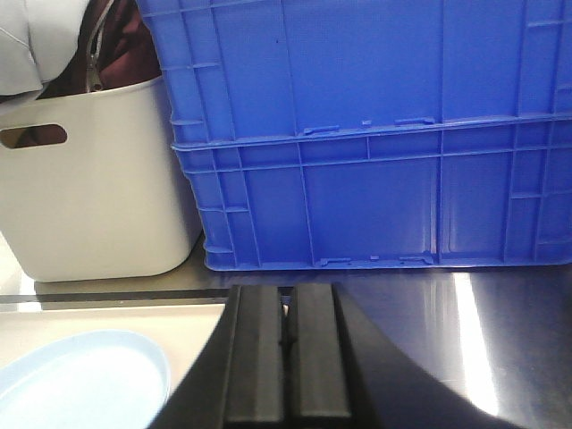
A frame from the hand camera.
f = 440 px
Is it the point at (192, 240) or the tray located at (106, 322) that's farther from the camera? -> I'd go with the point at (192, 240).
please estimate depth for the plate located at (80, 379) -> Around 40.7 cm.
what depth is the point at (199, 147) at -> I'd say 46.5 cm.
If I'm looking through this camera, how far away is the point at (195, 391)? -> Estimated at 7.4 cm.
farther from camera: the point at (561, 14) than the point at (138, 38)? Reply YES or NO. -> NO
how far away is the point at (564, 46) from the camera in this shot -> About 37.4 cm from the camera.
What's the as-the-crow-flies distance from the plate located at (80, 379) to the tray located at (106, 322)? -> About 8.3 cm.
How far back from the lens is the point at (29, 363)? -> The depth is 42.3 cm.
